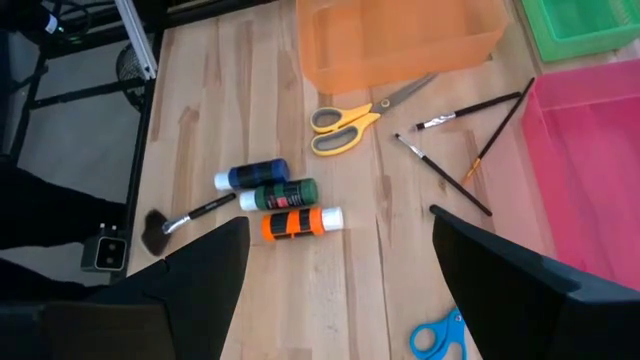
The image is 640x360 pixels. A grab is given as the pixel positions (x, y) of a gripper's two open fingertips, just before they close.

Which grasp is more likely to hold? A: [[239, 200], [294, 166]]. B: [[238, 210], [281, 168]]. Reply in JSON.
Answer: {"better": "A", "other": "finger_hits_object"}

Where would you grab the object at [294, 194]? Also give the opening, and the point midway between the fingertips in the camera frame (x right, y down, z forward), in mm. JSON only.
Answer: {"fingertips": [[260, 160], [260, 222]], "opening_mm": 90, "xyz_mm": [-78, 18, 448]}

